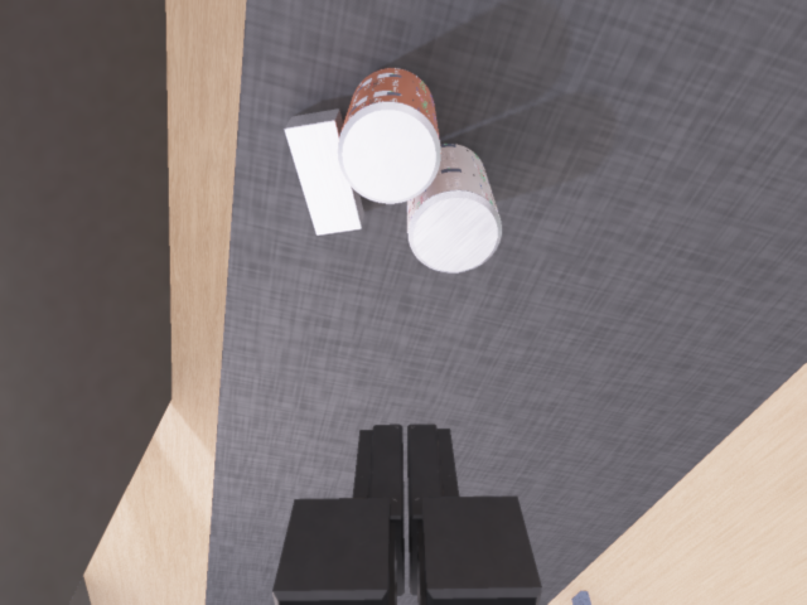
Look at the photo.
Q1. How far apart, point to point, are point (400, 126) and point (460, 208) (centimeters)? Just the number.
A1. 7.6

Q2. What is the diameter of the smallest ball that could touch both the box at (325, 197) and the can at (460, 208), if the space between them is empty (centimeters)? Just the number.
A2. 4.9

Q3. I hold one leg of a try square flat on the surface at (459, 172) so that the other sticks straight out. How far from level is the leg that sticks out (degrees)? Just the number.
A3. 0

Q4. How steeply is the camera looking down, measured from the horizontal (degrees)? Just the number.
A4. 53

